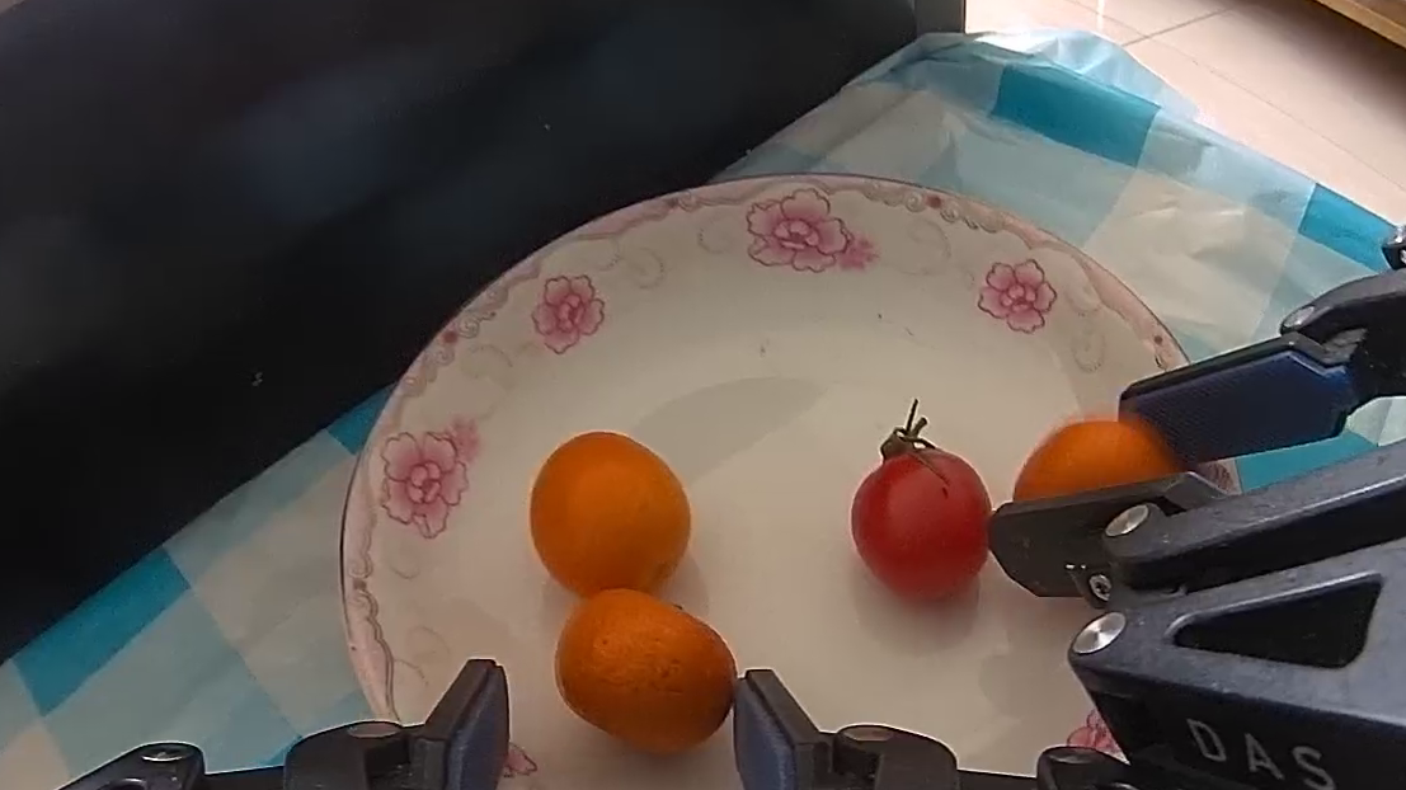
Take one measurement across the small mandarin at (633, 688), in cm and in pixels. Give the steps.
Real size ≈ 2.4 cm
Endpoints: (607, 733), (681, 609)
Size in pixels = sqrt((681 - 607)^2 + (733 - 609)^2) = 144 px
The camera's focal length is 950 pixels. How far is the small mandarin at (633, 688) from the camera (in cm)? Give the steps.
Distance = focal length * real size / size in pixels = 950 * 2.4 / 144 = 15.8 cm
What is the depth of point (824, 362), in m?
0.229
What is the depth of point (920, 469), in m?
0.179
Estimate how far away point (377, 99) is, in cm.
21.6
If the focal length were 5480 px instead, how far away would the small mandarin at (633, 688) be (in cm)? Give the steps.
Distance = focal length * real size / size in pixels = 5480 * 2.4 / 144 = 91.3 cm
